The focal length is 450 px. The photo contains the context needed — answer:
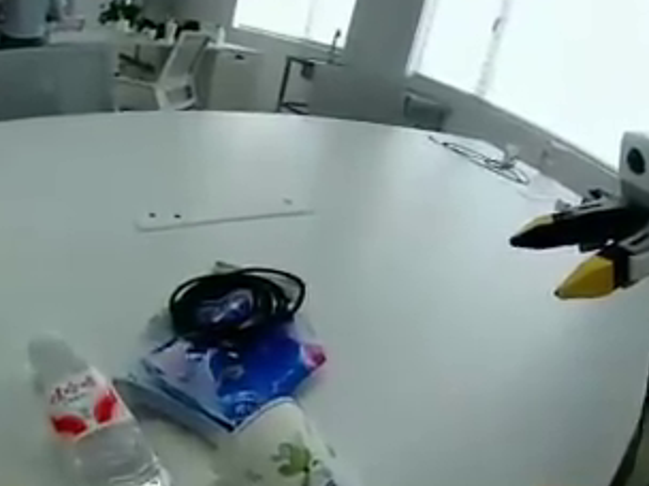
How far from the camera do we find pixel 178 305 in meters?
0.391

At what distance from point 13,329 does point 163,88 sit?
7.776 ft

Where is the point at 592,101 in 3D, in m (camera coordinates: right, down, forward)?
(1.520, -0.842, 2.133)

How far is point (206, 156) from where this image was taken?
0.833 metres

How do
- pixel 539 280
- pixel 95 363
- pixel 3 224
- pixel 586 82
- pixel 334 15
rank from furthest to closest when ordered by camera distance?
pixel 334 15 > pixel 586 82 > pixel 539 280 > pixel 3 224 > pixel 95 363

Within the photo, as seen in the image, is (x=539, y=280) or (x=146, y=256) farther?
(x=539, y=280)

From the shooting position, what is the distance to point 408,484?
30.9 cm

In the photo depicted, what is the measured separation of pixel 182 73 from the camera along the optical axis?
253.0 centimetres

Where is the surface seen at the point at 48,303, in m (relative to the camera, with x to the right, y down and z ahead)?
(-0.265, 0.052, 0.372)

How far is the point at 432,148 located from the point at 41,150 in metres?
1.227

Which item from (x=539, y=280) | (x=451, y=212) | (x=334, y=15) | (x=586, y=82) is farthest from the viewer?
(x=334, y=15)

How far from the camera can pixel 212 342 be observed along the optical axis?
13.79 inches

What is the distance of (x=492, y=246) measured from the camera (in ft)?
2.723

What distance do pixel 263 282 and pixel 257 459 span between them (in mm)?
213

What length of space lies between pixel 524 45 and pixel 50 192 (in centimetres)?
269.1

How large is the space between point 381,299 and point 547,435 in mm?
255

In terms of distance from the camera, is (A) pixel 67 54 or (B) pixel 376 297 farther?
(A) pixel 67 54

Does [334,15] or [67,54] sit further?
[334,15]

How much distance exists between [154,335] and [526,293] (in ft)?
1.909

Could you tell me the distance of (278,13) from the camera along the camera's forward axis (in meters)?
3.924

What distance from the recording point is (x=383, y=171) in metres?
1.058

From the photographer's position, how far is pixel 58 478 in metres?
0.228

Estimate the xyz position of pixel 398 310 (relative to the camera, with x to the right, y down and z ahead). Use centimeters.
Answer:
(8.9, 7.9, 53.0)
